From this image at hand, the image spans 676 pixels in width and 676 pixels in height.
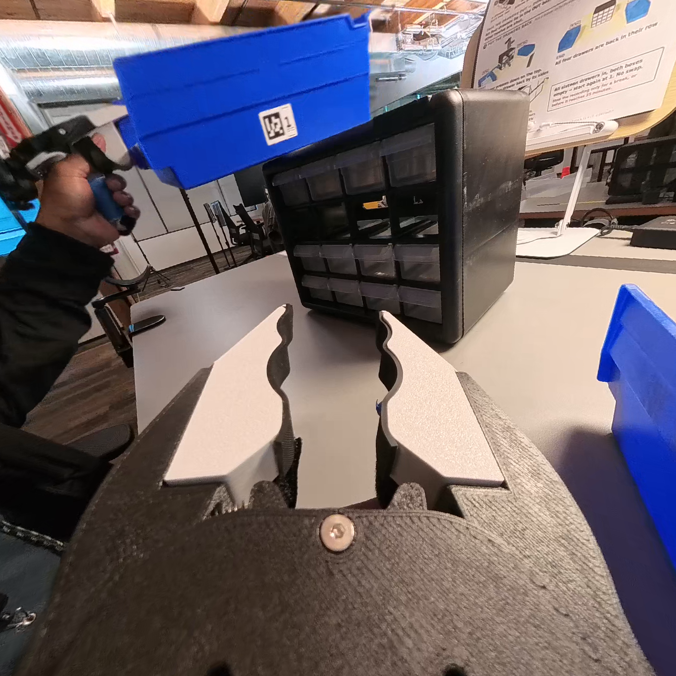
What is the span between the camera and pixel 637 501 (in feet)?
0.496

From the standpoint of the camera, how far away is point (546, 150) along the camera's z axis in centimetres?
48.4

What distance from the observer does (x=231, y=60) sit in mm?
273

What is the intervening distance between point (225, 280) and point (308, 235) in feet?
1.532

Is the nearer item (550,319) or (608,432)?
(608,432)

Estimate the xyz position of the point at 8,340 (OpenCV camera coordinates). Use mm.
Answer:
(-383, 3, 330)

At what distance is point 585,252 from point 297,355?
0.466 metres

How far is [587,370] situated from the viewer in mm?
235

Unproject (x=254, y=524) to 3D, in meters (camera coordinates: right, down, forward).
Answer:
(-0.015, 0.034, 0.051)

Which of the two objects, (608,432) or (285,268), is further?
(285,268)

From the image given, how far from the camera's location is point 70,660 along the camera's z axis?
1.47 inches

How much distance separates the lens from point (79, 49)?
10.401 ft

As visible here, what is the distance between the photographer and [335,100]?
1.147 feet

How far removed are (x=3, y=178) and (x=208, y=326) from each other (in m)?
0.292

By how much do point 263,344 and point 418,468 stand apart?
6.7 cm

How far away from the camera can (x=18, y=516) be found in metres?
0.261

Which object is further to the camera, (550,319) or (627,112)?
(627,112)
